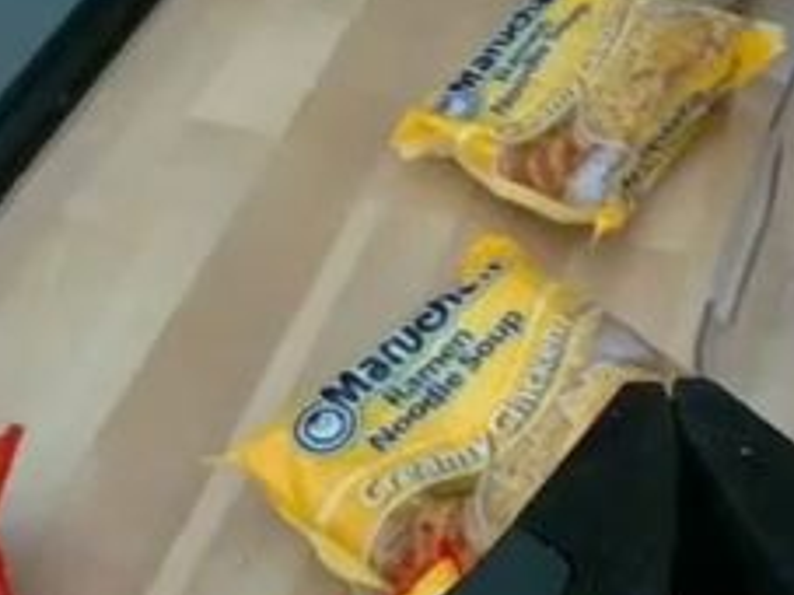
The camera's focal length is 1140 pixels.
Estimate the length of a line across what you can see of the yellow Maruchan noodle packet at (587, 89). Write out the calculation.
Physical size ~ 9.6 cm
Opposite edges: (512, 20), (669, 164)
Apparent size = sqrt((669 - 512)**2 + (164 - 20)**2) = 213 px
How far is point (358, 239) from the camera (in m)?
0.470
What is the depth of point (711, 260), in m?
0.460
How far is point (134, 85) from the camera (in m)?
0.530
